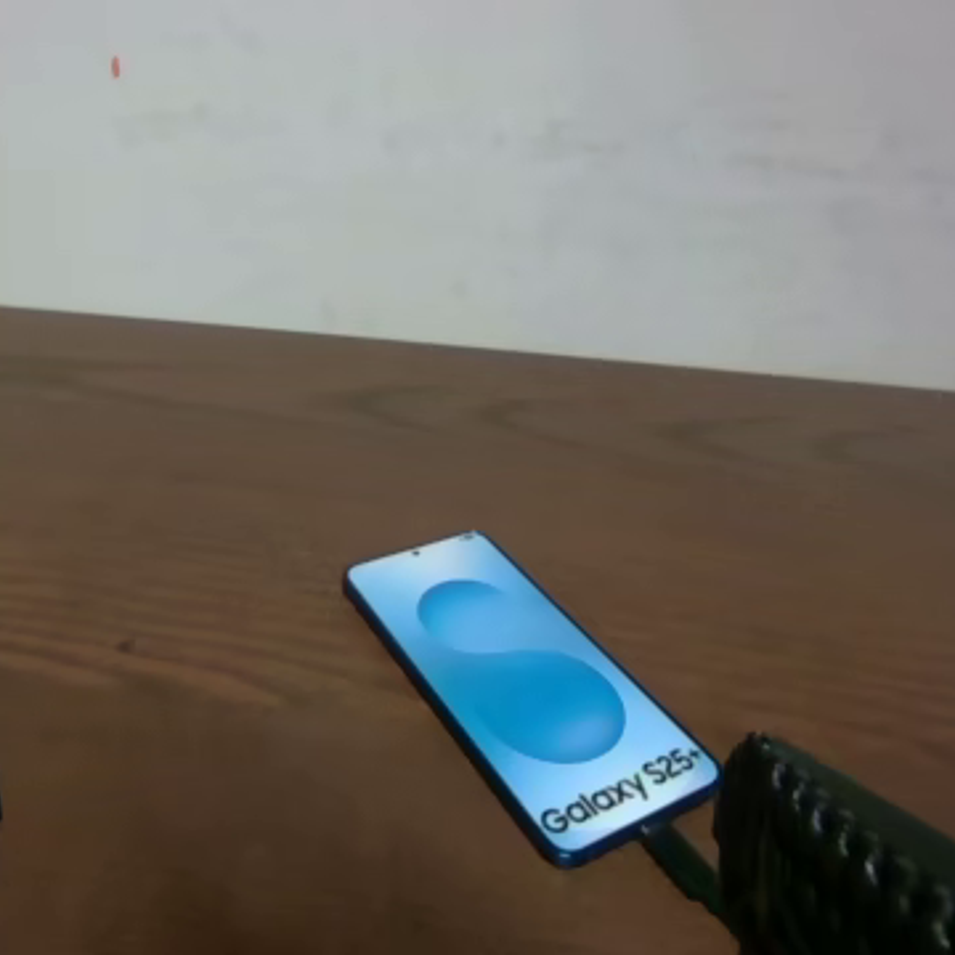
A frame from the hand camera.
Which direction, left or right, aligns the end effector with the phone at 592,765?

right

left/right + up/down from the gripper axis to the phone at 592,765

right: 82 mm; down: 147 mm

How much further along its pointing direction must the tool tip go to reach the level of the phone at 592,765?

152 mm

